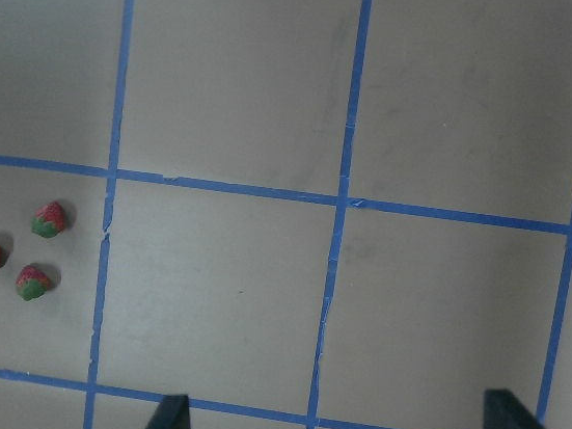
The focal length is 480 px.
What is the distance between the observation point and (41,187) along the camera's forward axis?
523 mm

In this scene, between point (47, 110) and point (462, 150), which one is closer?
point (462, 150)

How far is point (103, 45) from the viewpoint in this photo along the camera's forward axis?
1.675ft

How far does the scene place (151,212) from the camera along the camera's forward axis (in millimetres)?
515

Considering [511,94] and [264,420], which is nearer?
[511,94]

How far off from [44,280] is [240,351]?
0.724 ft

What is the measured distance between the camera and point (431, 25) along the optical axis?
48.3cm

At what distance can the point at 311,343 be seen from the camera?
0.507 metres

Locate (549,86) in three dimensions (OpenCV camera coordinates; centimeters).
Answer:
(26.2, -12.7, 47.7)

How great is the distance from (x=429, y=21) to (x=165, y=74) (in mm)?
272

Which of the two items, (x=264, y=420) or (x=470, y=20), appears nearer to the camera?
(x=470, y=20)

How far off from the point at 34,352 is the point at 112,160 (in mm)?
230

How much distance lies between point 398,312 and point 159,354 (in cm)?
26.0

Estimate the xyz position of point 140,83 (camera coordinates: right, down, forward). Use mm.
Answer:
(-151, -136, 509)

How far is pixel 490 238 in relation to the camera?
0.488 meters

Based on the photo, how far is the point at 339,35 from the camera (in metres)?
0.491

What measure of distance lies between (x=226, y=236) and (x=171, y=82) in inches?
6.65

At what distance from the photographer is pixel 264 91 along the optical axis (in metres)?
0.500

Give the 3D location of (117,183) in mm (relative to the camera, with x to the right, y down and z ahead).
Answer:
(-178, -33, 516)

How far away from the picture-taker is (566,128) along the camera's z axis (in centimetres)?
47.7

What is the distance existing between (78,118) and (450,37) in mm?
391
